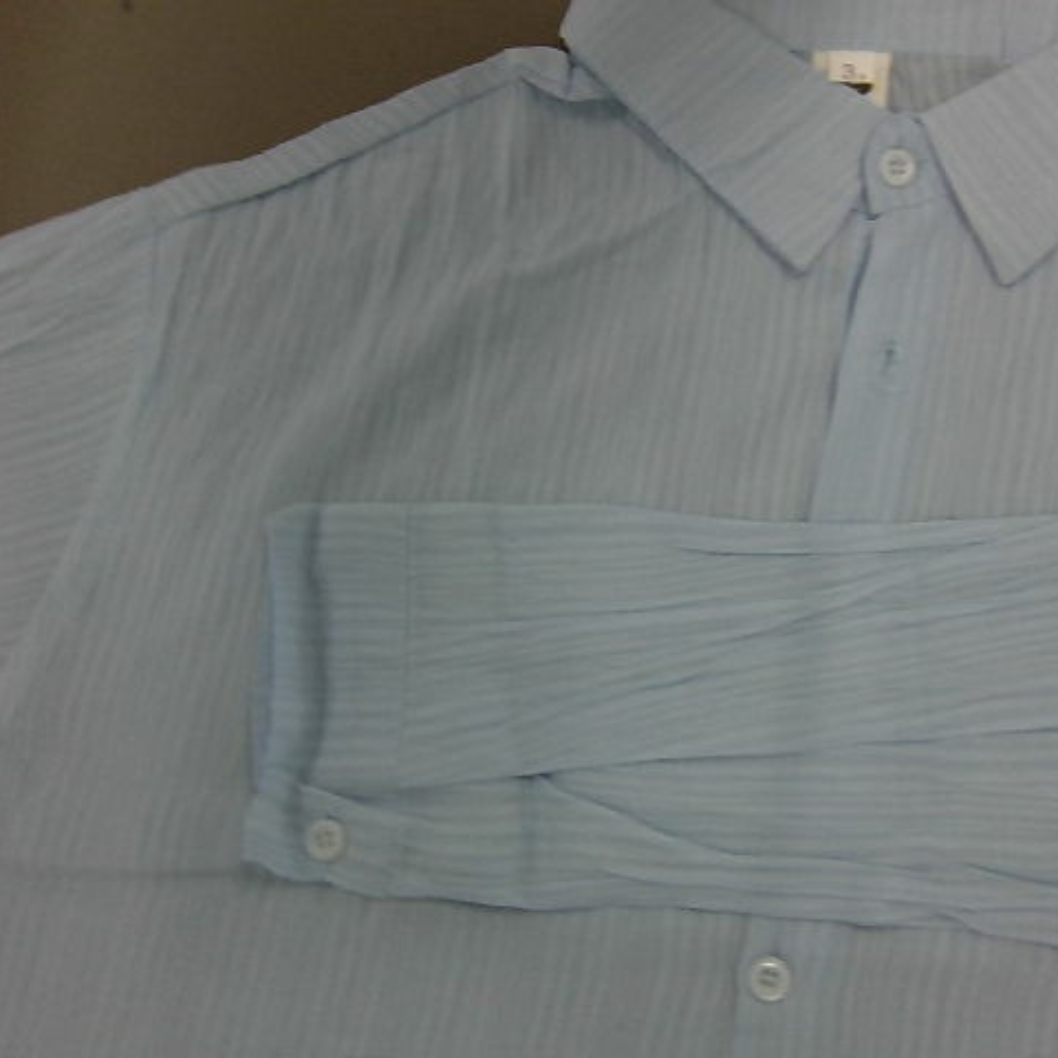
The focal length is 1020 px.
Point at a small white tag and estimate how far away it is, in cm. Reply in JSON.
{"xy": [862, 71], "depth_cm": 34.2}
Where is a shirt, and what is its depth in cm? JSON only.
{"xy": [739, 373], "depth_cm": 32.9}
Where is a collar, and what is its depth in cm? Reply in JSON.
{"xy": [1039, 142], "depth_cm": 33.0}
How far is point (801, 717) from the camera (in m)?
0.308
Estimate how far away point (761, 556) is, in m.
0.317
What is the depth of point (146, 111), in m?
0.365
